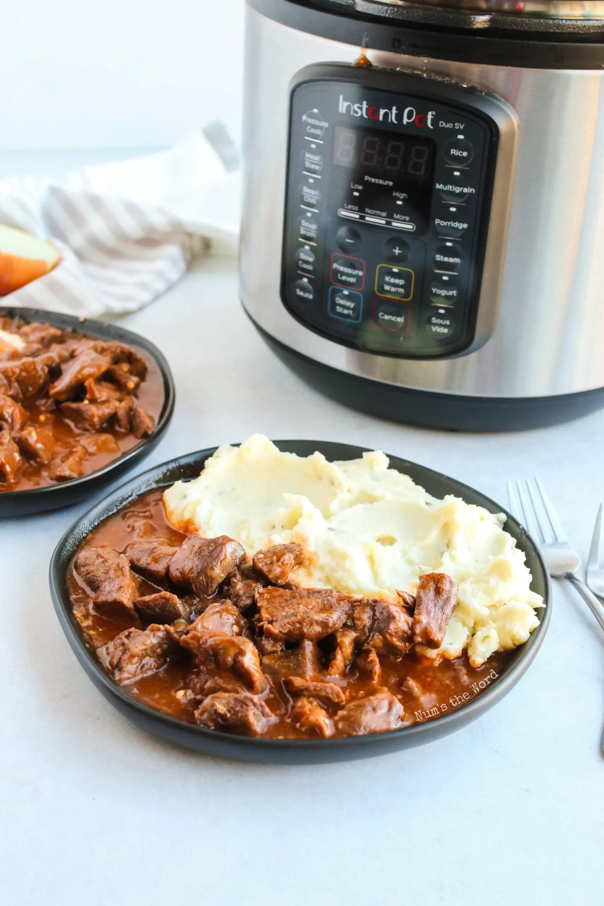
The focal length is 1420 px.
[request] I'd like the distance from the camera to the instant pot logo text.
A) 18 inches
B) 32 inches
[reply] B
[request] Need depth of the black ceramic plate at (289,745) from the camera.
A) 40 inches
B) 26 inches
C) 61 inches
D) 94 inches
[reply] B
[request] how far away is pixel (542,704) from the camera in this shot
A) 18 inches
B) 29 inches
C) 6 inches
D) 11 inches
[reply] B
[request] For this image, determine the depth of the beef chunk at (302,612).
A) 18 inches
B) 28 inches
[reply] B
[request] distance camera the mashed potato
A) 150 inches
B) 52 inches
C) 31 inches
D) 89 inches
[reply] C
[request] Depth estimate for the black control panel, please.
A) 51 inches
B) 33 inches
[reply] B
